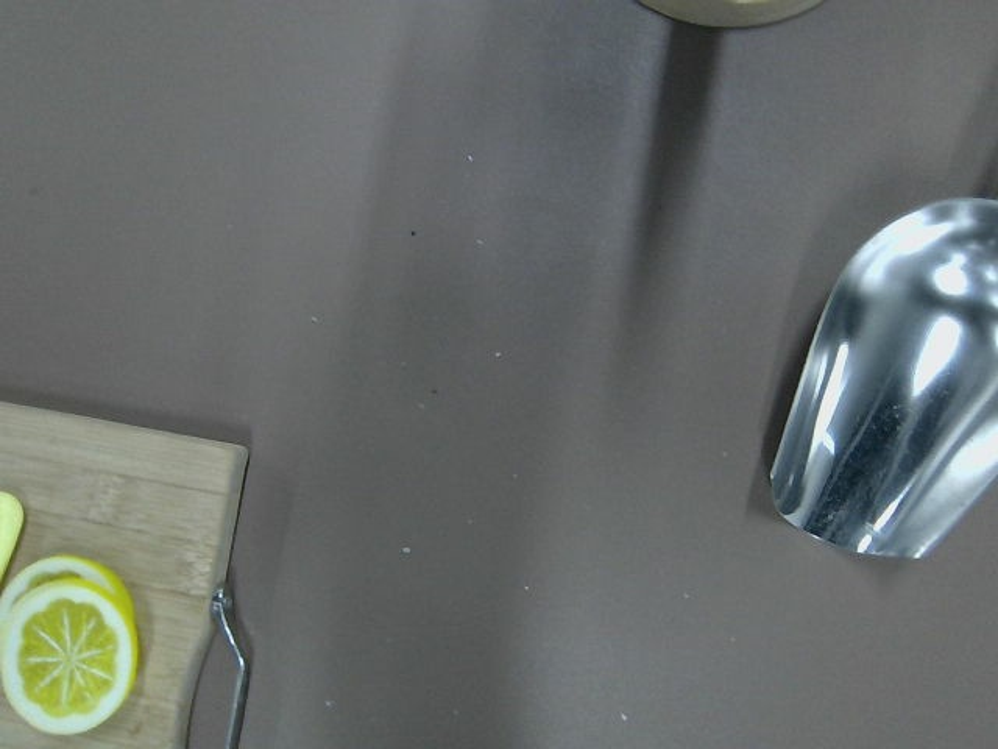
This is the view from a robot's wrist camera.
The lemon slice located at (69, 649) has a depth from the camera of 289 millimeters.
